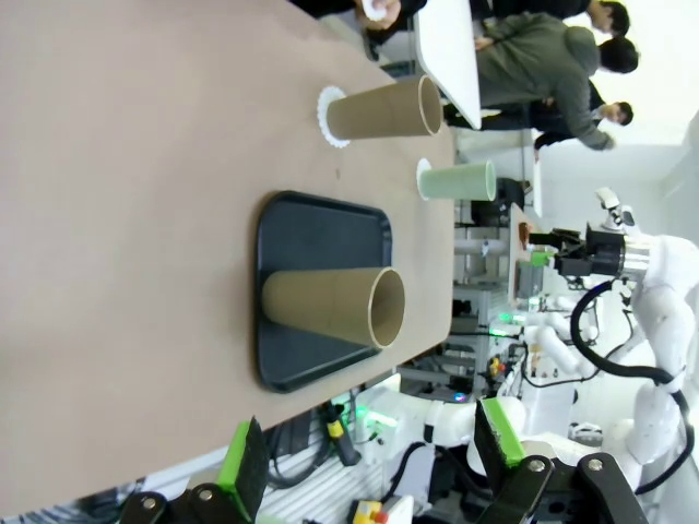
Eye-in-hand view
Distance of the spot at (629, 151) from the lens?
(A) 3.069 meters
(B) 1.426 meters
A

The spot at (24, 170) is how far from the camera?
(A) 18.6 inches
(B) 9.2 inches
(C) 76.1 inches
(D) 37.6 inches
B

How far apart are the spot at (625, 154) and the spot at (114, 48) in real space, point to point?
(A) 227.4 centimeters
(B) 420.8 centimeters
B

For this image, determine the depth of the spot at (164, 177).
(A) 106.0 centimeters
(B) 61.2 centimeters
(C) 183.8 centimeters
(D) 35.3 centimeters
D

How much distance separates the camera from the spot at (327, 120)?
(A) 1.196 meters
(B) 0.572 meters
B

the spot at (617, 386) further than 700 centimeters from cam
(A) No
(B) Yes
A

